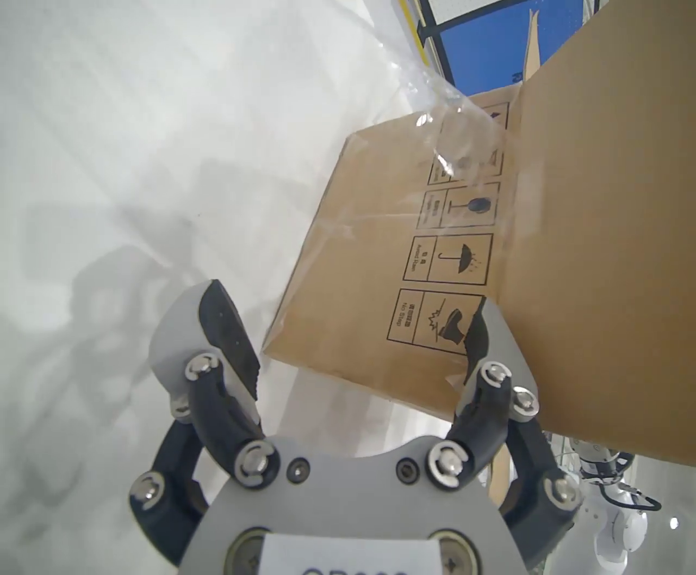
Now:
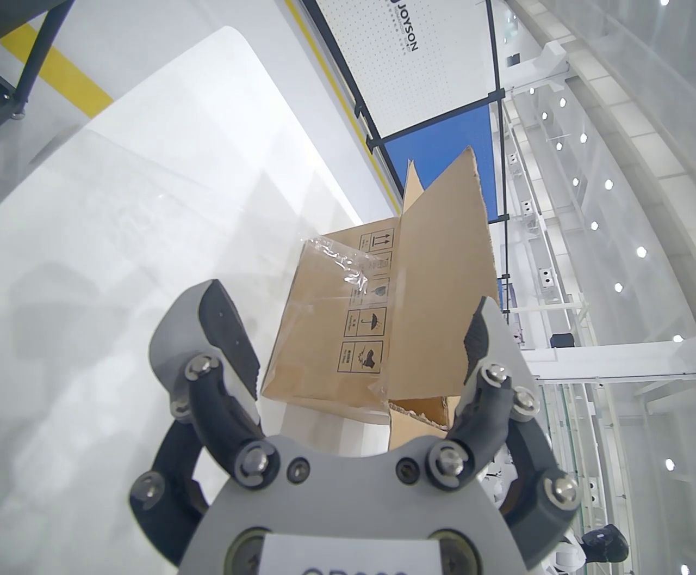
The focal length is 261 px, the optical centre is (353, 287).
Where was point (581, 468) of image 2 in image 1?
hidden
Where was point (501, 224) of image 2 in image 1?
hidden
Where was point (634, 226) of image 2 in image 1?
out of view
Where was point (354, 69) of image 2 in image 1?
out of view
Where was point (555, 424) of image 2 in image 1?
hidden
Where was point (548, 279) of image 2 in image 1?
hidden
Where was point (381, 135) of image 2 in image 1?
[438, 21]
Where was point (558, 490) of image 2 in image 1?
on the gripper
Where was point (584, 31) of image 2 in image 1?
out of view
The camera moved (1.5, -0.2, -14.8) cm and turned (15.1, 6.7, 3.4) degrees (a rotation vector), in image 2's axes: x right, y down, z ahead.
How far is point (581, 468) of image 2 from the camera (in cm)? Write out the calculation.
Same point in image 1: hidden, so can't triangulate
Depth by eye ≈ 481.2 cm
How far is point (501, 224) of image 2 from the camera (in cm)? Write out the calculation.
Same point in image 1: hidden, so can't triangulate
Depth by eye ≈ 305.8 cm
